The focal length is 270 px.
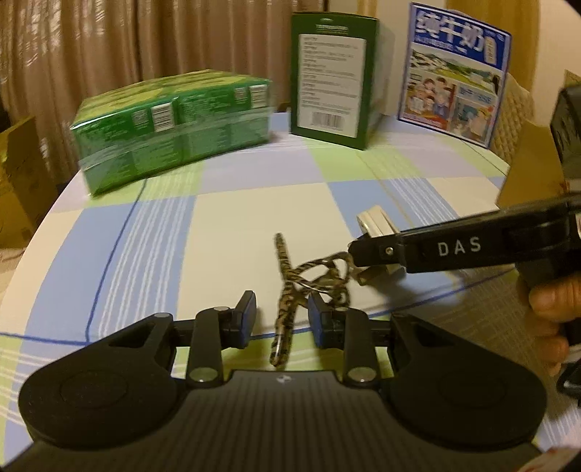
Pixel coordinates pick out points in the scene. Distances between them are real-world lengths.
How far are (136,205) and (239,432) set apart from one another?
10.95 inches

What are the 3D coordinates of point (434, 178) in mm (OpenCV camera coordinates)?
(210, -73, 330)

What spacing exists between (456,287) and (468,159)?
1.106 ft

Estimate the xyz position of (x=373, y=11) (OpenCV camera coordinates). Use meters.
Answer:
(0.305, -0.743, 0.650)

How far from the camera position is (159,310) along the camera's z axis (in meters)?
0.172

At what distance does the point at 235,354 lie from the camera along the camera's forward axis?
0.152 meters

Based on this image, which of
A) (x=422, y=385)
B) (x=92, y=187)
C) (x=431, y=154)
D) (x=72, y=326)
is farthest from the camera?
(x=431, y=154)

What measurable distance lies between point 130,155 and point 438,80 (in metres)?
0.573

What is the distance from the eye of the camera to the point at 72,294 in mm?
172

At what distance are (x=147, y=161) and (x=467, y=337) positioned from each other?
0.370 metres

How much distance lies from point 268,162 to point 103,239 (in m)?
0.219

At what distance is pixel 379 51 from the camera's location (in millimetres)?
309

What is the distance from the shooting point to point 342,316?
103mm

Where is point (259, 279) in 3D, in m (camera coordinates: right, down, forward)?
(-0.018, 0.035, 0.199)

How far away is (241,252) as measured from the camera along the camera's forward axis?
0.720 feet

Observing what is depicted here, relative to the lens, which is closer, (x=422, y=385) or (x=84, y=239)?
(x=422, y=385)

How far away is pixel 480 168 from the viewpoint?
1.227 ft

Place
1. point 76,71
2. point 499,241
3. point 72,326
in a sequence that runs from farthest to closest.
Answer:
point 76,71 → point 72,326 → point 499,241

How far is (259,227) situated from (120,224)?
14.5 centimetres

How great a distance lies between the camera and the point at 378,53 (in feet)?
1.003

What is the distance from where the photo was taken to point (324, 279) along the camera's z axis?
194 mm

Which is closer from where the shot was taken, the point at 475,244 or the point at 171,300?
the point at 475,244

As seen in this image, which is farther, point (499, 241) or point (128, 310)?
point (128, 310)
